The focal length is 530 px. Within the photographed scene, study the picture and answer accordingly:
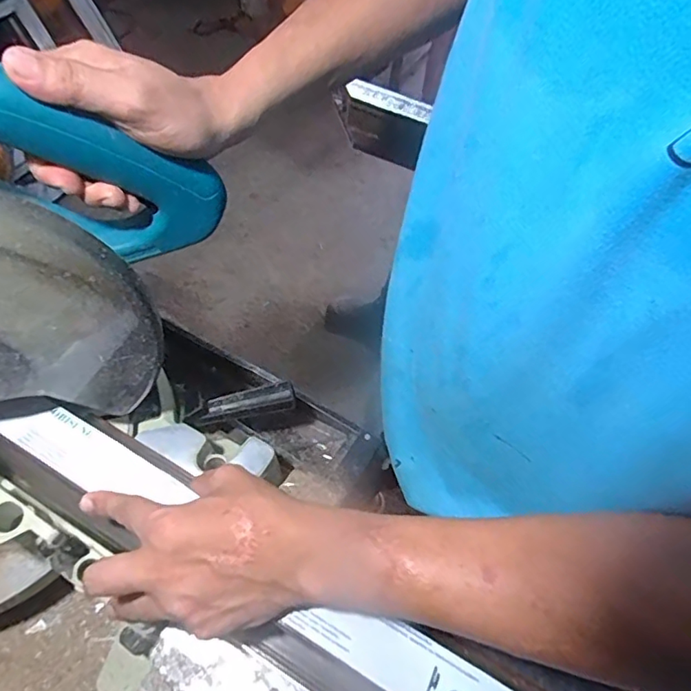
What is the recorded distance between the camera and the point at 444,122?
0.32 meters

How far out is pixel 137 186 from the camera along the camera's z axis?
354mm

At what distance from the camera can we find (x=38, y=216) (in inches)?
11.27

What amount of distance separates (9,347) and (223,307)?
4.615 feet

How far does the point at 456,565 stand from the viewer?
0.882 ft

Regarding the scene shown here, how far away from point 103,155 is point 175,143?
0.05 m

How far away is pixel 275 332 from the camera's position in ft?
5.57

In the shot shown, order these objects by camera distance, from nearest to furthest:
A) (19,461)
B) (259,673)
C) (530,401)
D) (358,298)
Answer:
(530,401)
(259,673)
(19,461)
(358,298)

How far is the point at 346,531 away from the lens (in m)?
0.30

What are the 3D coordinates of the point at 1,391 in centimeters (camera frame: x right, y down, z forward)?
(-23.1, 3.1, 35.5)

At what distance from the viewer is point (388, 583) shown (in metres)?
0.28

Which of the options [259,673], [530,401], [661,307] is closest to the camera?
[661,307]

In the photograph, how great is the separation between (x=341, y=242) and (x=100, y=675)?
5.404 feet

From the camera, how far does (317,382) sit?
1.56 meters

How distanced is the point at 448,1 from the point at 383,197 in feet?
5.61

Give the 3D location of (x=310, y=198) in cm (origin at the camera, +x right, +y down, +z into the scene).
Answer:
(-13.1, -55.4, 199.8)

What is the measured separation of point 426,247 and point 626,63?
6.89 inches

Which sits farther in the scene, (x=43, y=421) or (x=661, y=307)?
(x=43, y=421)

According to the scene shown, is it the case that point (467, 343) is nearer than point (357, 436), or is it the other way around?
point (467, 343)

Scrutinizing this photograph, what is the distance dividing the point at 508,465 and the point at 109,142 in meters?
0.33

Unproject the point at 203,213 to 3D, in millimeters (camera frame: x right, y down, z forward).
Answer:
(-103, -95, 384)

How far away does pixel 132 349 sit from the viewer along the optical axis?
37.4 centimetres

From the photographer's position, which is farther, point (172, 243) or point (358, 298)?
point (358, 298)
